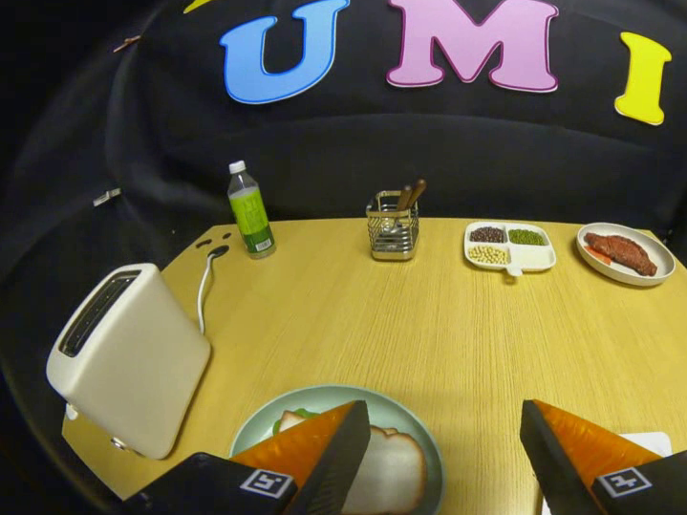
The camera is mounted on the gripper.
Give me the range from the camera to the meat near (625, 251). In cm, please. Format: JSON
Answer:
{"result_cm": 37.1}
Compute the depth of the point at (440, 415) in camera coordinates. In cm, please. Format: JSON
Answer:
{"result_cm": 25.9}
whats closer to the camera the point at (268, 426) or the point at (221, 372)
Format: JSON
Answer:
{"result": "point at (268, 426)"}
